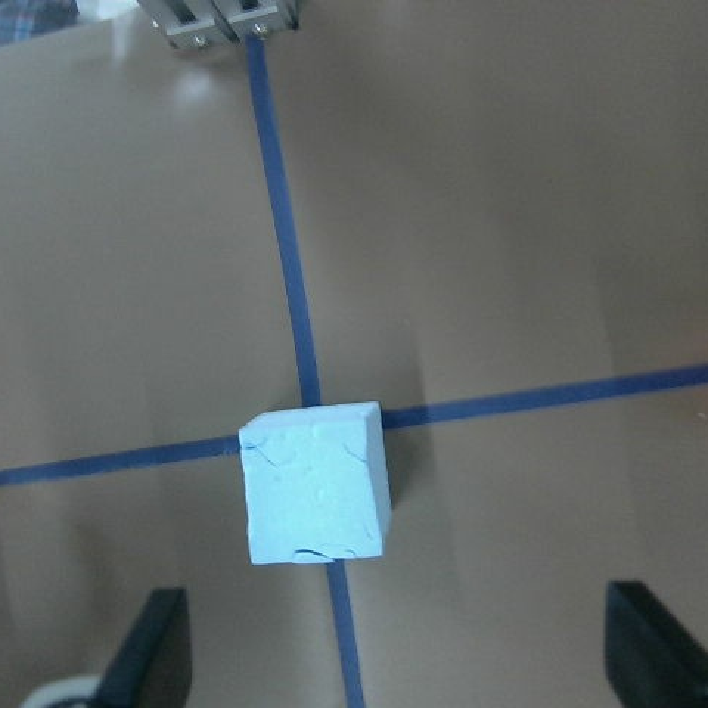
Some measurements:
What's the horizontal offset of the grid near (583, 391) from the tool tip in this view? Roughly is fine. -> 4 inches to the right.
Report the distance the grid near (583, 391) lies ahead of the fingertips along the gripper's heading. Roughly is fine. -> 7 inches.
